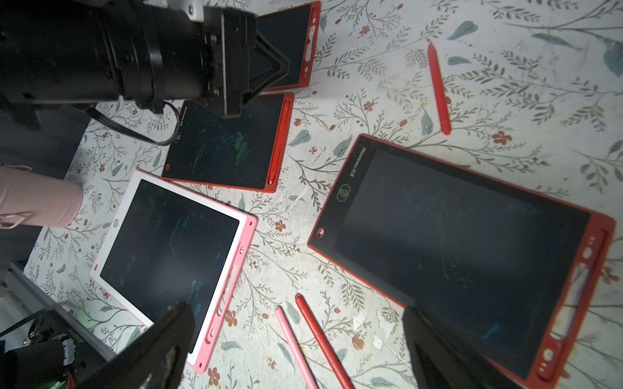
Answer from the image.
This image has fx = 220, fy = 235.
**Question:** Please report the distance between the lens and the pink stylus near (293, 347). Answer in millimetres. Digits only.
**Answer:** 235

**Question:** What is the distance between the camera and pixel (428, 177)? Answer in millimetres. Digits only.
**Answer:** 229

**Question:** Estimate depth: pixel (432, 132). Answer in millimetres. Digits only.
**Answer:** 242

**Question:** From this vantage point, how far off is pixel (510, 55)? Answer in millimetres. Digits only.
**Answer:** 233

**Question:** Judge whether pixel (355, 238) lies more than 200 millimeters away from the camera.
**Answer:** Yep

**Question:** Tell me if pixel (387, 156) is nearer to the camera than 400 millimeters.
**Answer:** Yep

